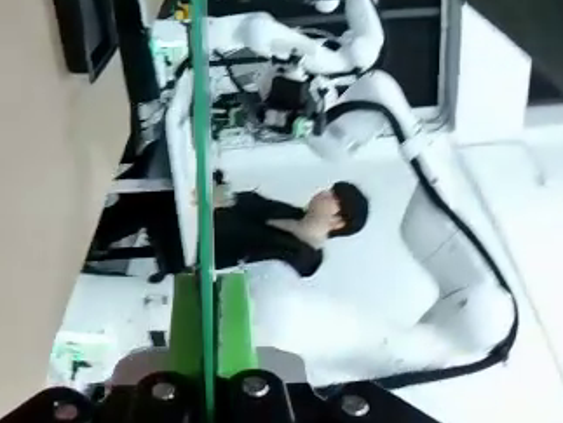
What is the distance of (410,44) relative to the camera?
5016mm

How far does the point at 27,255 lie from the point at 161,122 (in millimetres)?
1433

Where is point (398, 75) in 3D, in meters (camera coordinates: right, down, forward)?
(1.000, -1.128, 5.194)

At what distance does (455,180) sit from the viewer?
4.80 meters

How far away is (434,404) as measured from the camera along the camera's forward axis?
3218 millimetres

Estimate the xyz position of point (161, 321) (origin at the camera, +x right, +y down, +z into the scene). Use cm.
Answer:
(-17.4, 16.4, 91.0)

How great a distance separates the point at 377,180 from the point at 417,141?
382.6 centimetres

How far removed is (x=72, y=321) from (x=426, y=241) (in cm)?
57.3

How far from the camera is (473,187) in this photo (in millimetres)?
4695

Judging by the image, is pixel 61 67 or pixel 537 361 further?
pixel 537 361

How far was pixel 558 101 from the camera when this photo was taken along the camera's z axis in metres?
5.25

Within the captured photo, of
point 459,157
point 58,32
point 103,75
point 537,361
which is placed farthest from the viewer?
point 459,157

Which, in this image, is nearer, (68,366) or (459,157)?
(68,366)

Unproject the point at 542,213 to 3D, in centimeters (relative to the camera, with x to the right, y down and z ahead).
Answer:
(191.3, 4.8, 436.4)

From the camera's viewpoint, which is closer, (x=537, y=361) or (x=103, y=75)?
(x=103, y=75)

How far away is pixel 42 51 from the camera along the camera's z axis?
0.58 m

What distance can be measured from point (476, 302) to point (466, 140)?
4.50m

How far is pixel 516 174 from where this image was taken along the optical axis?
475.3 cm

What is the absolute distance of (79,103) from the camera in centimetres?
69.4

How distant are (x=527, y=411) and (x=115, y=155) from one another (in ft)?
9.72

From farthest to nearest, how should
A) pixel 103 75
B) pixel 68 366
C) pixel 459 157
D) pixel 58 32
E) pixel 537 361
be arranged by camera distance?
pixel 459 157, pixel 537 361, pixel 68 366, pixel 103 75, pixel 58 32

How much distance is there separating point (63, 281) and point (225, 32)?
148.1cm

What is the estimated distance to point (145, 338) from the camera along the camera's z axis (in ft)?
3.00
